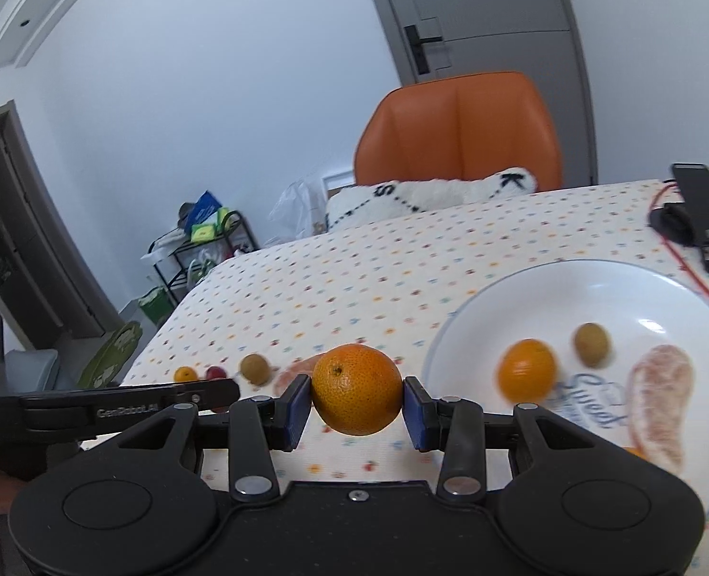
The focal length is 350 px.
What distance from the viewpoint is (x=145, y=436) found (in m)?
0.071

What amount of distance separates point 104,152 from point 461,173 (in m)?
2.192

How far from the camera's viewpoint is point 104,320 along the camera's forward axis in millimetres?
2329

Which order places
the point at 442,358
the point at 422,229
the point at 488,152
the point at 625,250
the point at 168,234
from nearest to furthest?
the point at 442,358
the point at 625,250
the point at 422,229
the point at 488,152
the point at 168,234

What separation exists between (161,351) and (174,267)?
1947 millimetres

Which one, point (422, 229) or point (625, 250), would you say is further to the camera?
point (422, 229)

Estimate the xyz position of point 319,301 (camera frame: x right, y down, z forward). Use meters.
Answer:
(-0.036, 0.014, 0.368)

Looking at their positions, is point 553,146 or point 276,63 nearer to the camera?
point 553,146

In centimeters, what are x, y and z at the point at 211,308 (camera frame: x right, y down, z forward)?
(-18.8, 2.5, 44.1)

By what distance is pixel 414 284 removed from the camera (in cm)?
34.1

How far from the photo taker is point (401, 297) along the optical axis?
1.082 feet

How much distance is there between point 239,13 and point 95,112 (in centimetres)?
113.7

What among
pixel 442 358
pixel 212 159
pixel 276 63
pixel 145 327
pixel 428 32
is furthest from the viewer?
pixel 145 327

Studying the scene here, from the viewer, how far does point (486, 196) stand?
61.8 cm

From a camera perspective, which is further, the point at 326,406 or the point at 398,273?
the point at 398,273

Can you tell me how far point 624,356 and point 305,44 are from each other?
1.687 m

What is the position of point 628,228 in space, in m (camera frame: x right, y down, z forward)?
(0.295, -0.067, 0.297)

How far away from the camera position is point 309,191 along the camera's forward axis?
159.2 cm

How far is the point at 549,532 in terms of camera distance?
3.9 cm

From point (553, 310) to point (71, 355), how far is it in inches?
133.35

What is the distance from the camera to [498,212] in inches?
16.12

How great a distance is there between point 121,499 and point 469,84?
32.88 inches

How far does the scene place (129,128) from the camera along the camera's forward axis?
164.6 centimetres
